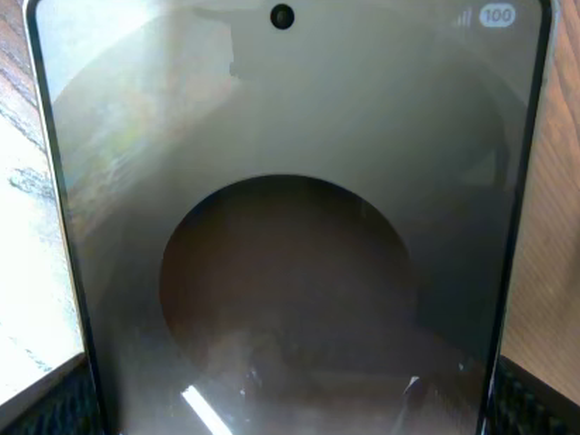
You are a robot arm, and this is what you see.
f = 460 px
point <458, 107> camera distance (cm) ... 7.5
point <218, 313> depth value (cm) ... 8.8
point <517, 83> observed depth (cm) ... 7.4
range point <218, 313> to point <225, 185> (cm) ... 2.5
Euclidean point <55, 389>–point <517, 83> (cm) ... 9.3
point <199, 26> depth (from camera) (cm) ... 7.2
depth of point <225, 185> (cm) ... 8.0
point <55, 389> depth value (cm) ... 7.9
